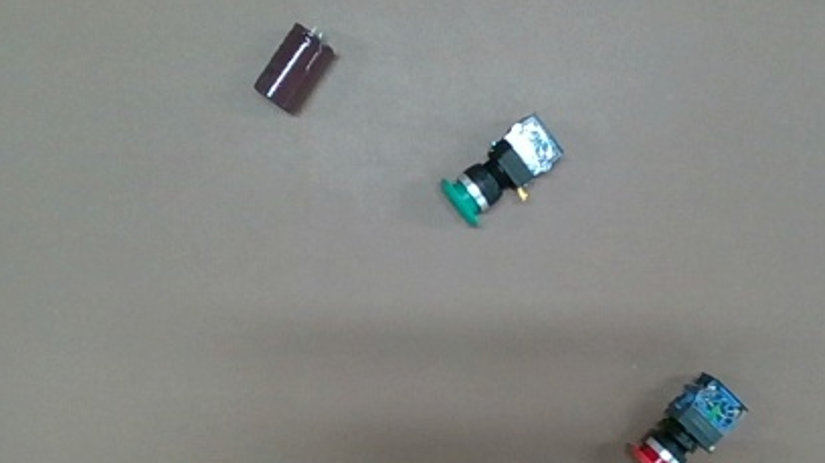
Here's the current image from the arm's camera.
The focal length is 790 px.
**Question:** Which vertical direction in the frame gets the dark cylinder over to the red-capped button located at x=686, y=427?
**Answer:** down

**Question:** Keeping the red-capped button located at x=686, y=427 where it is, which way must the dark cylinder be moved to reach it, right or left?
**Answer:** right

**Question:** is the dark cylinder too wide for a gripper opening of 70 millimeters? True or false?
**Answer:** False.

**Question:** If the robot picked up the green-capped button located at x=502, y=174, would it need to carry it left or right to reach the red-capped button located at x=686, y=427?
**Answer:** right

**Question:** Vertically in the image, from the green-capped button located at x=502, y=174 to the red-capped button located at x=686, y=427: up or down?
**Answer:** down

